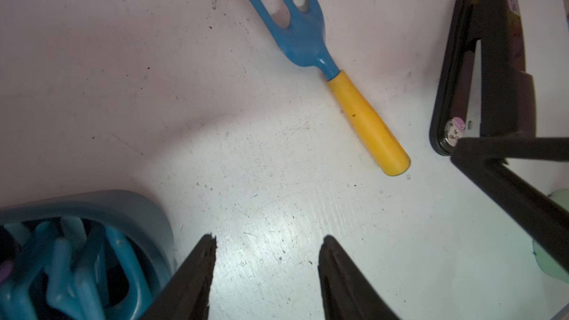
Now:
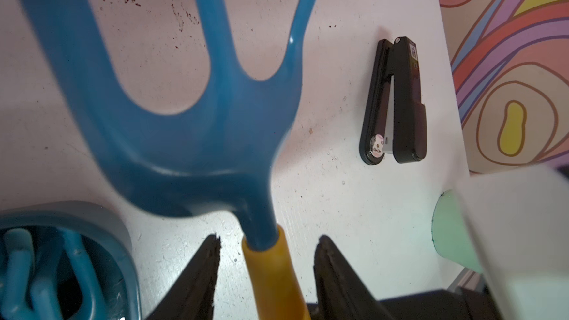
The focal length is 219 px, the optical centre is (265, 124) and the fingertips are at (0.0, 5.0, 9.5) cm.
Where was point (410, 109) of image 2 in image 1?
[509, 77]
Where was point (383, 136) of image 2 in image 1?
[464, 120]
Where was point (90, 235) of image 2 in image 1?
[127, 228]
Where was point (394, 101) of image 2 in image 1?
[481, 73]
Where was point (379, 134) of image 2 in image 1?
[457, 117]
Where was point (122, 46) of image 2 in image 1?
[156, 32]
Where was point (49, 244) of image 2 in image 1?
[92, 233]
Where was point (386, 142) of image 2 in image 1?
[469, 127]
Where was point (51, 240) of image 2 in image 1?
[94, 229]
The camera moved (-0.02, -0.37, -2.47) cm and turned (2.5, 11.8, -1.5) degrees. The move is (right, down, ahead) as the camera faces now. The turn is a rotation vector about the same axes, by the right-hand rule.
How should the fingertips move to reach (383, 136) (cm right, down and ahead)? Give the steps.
Same point in image 1: (464, 120)
Lens distortion: small
Without the rotation = (464, 120) rotated by (-2.5, -11.8, 1.5) degrees = (394, 133)
Parallax in x = 394 - 383 = 11 px
Pixels from centre = 394 - 265 = 129 px
Depth = (focal length · move right - pixels from centre · move ahead) / parallax = (219 · (-0.02) - 129 · (-2.47)) / 11 = (-4.38 - (-318.63)) / 11 = 314.25 / 11 = 28.6 cm
Right of the camera = (x - centre x) · depth / focal length = (383 - 265) · 28.6 / 219 = 15.4 cm
Down from the camera = (y - centre y) · depth / focal length = (136 - 124) · 28.6 / 219 = 1.6 cm
From the fingertips = (right, down, depth) - fingertips = (15.4, 1.6, 28.6) - (0.0, 5.0, 9.5) = (15.4, -3.4, 19.1) cm
Between the fingers? no
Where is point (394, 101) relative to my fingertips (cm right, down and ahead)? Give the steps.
Same point in image 1: (481, 73)
Lens distortion: small, but non-square pixels can throw off triangulation
Depth ≈ 26.5 cm
Right of the camera ≈ 15.5 cm
Down from the camera ≈ -2.6 cm
From the fingertips = (right, down, depth) - fingertips = (15.5, -2.6, 26.5) - (0.0, 5.0, 9.5) = (15.5, -7.6, 17.0) cm
Between the fingers? no
